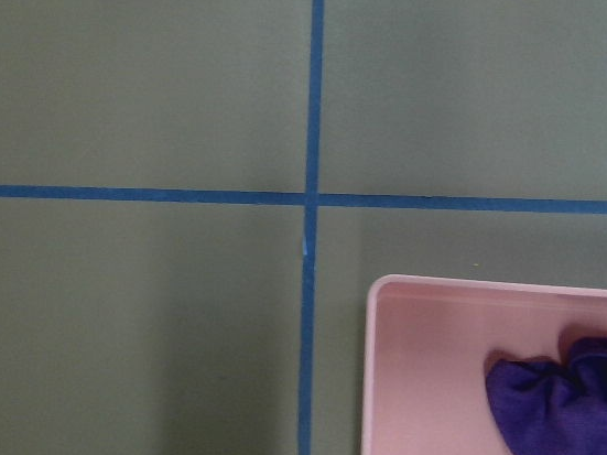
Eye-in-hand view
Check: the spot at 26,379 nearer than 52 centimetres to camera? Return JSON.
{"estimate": true}
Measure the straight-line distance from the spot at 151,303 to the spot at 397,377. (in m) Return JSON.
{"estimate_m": 0.194}
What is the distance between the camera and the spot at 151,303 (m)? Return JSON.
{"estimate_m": 0.397}
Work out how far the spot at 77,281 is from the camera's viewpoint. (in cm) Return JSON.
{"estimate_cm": 40.3}
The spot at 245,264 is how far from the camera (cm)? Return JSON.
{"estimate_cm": 39.6}
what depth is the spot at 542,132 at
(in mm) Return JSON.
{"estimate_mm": 395}
